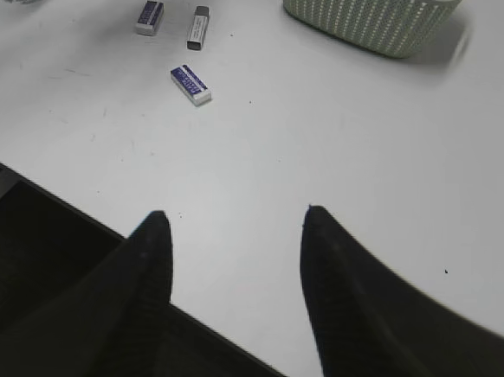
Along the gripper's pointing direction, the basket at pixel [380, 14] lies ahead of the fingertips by 35.5 centimeters.
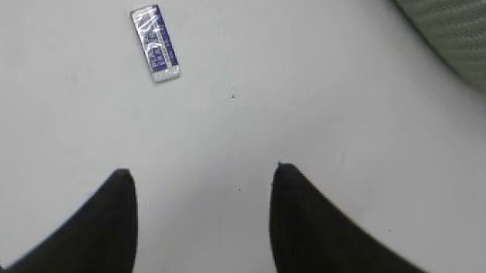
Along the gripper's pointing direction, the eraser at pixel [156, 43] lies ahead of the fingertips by 18.4 centimeters.
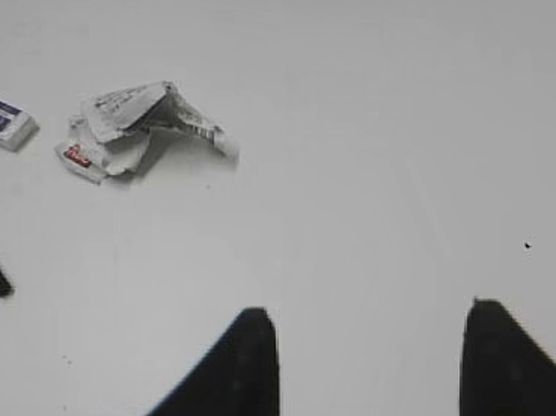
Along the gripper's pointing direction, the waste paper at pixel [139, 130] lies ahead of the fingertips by 25.5 centimeters.
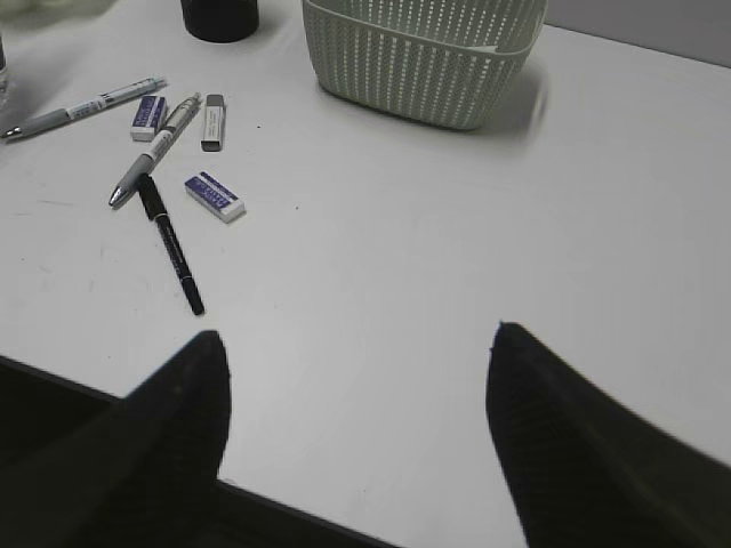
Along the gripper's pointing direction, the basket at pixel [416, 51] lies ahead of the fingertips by 37.7 centimeters.
